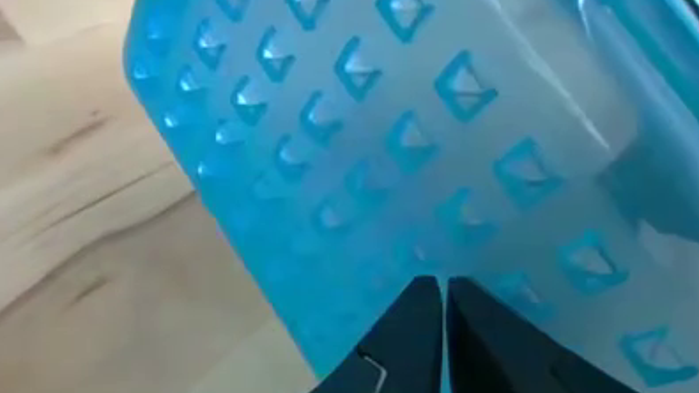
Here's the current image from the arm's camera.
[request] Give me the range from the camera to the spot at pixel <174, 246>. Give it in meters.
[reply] About 0.222 m.
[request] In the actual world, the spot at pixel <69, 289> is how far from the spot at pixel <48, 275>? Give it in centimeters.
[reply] About 0.8 cm.
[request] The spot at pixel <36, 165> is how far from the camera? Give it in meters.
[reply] About 0.216 m.
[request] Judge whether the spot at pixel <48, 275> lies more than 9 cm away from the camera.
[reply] Yes.
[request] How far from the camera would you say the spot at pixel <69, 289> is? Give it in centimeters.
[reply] About 20.2 cm.
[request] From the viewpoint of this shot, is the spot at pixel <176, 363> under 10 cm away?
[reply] No.
